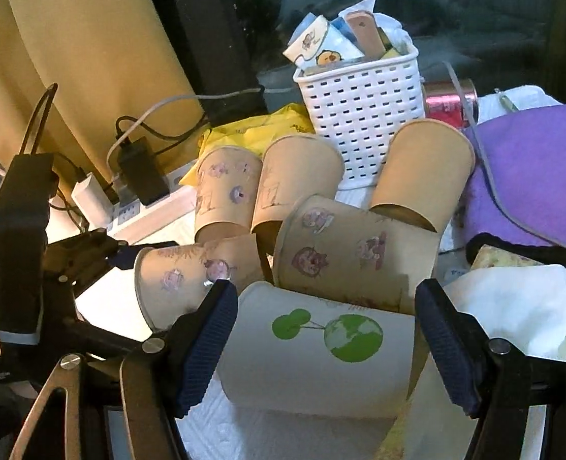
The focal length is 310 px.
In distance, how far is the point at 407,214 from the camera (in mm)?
172

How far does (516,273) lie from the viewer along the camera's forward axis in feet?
0.368

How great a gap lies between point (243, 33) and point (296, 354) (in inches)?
13.75

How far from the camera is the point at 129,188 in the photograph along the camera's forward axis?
0.356 metres

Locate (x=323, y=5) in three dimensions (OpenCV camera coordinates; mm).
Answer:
(43, -286, 323)

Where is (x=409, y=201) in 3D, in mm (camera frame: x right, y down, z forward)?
(74, -16, 172)

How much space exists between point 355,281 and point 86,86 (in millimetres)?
347

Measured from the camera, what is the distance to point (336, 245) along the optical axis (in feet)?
0.527

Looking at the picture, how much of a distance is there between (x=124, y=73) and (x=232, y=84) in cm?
13.3

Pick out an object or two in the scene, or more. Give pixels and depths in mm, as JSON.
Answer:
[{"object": "purple cloth", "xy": [564, 172], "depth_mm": 157}, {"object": "white basket", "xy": [361, 101], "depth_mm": 224}]

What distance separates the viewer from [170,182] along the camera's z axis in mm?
366

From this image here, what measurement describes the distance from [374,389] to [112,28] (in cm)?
37.2

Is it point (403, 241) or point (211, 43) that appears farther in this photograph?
point (211, 43)

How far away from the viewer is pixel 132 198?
0.363 meters

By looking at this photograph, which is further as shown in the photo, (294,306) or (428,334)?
(294,306)

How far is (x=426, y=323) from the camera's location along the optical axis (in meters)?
0.102

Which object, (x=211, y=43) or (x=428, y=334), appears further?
(x=211, y=43)

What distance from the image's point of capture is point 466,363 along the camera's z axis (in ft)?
0.229
